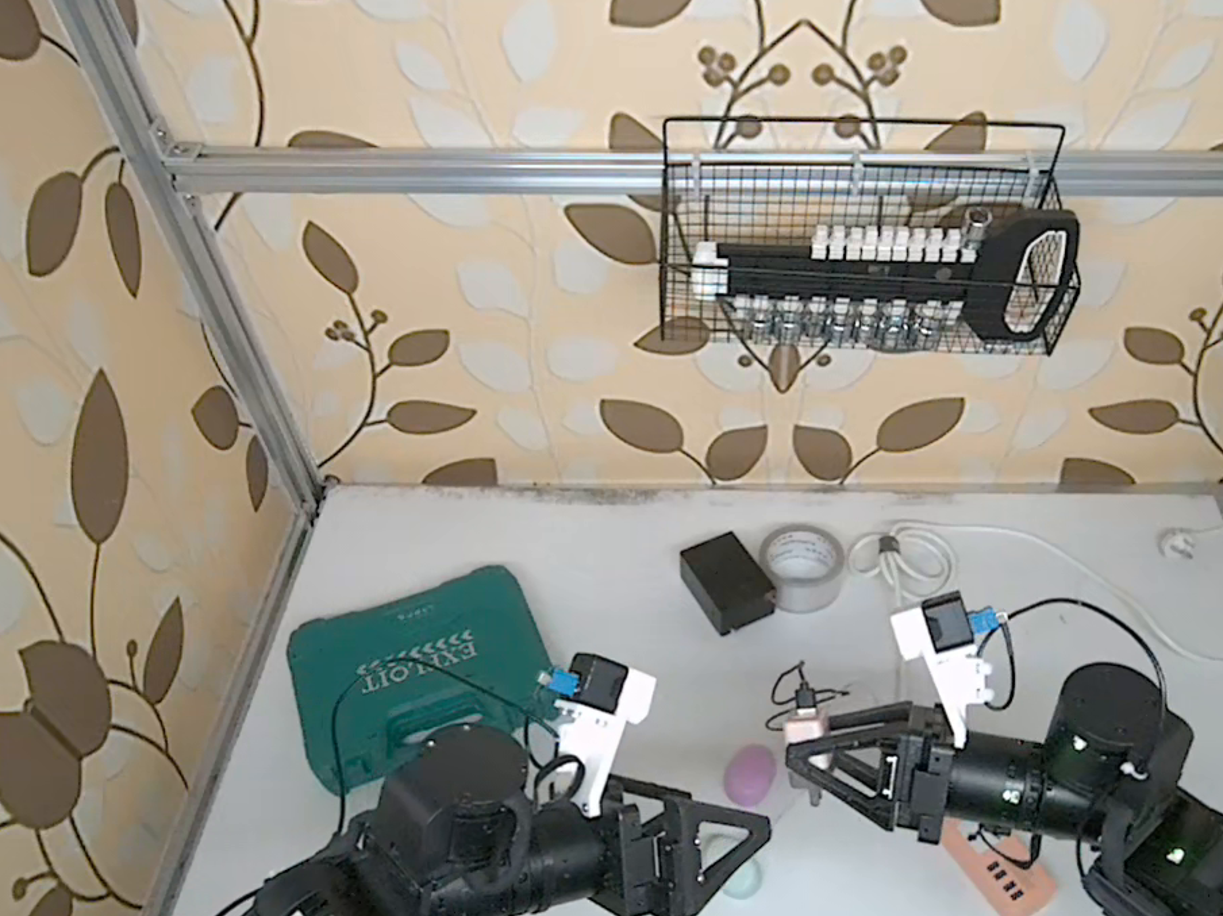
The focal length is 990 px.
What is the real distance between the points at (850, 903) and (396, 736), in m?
0.472
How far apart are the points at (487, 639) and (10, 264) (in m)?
0.514
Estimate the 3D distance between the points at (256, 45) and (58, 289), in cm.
27.3
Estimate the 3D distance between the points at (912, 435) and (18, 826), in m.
0.965
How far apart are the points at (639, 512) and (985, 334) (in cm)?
48.1
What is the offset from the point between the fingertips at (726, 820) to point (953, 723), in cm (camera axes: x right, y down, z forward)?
13.9, -6.8, -3.7
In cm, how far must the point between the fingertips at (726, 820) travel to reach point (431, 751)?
22.2
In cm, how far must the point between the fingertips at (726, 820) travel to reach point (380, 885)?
22.3
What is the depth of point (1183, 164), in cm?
92.7
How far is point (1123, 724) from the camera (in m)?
0.540
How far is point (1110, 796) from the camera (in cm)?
56.4
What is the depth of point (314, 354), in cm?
111.8
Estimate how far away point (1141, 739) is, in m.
0.532
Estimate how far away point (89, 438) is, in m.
0.849
